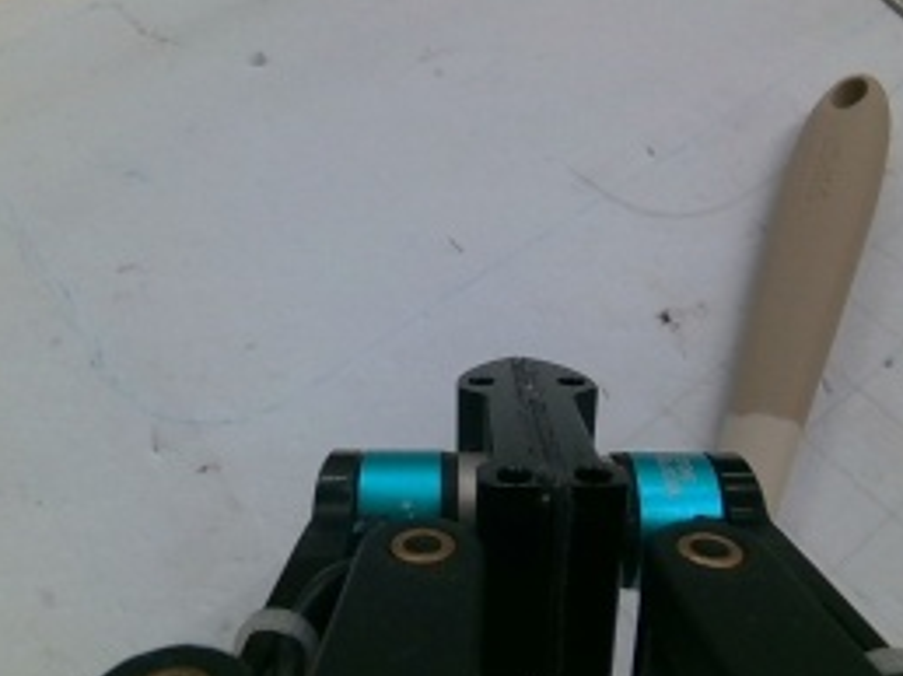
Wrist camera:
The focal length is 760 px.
1. I'm wondering whether the handle is less wide than 0.01 meters. Yes or no?
no
